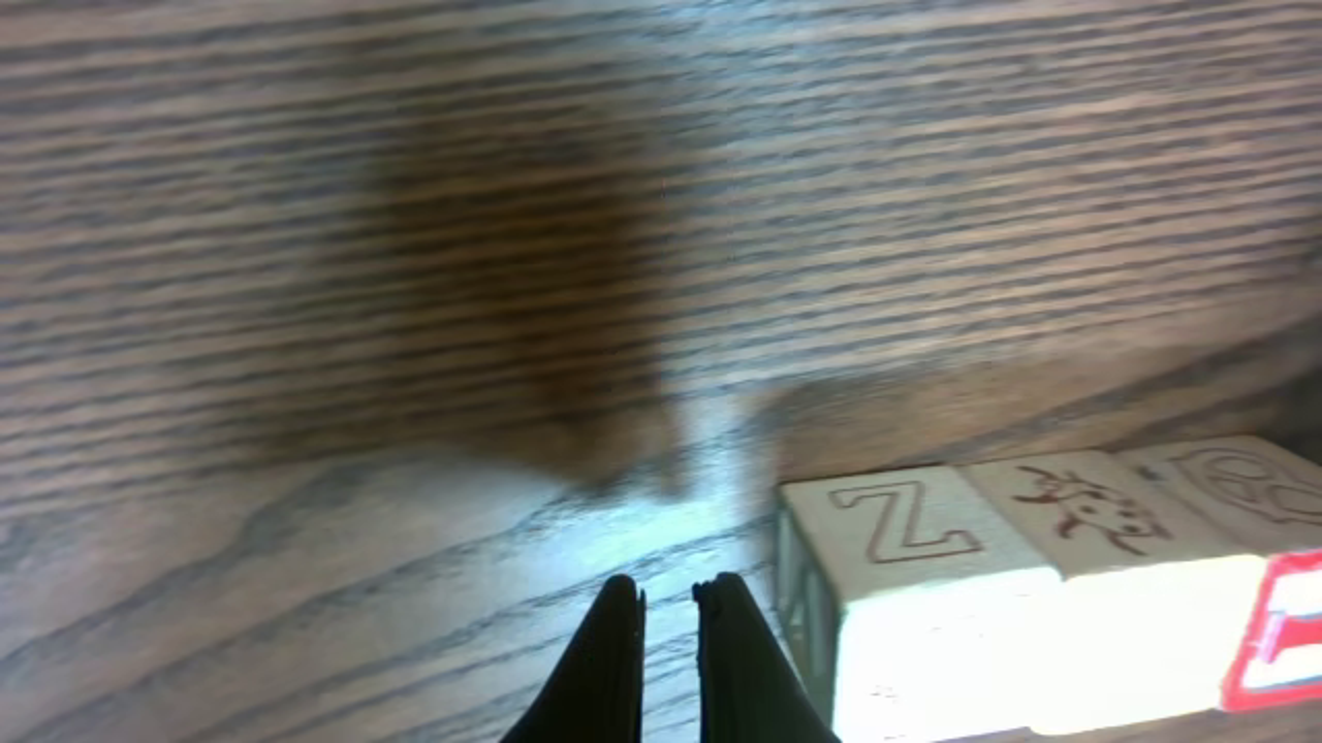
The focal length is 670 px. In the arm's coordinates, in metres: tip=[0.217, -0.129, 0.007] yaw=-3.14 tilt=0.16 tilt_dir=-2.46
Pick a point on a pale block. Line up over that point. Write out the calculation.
Pale block: at (934, 576)
Going straight down, the gripper lands at: (643, 532)
Error right in the image ≈ 0.037 m
Error up in the image ≈ 0.009 m (measured parallel to the ground, though from here the point appears below the landing spot)
Image right, in the arm's axes = (cos(yaw), sin(yaw)) = (cos(-3.14), sin(-3.14)) = (-1.000, -0.002)
Image up, in the arm's axes = (-sin(yaw), cos(yaw)) = (0.002, -1.000)
Move = error right × image right + error up × image up = 0.037 × (-1.000, -0.002) + 0.009 × (0.002, -1.000) = (-0.037, -0.009) m
Goal = tip + move = (0.217, -0.129) + (-0.037, -0.009) = (0.180, -0.138) m
Length of the move = √((-0.037)² + (-0.009)²) = 0.038 m
Lined up to begin with (within 0.02 m)? 0.038 ≥ 0.02, so no
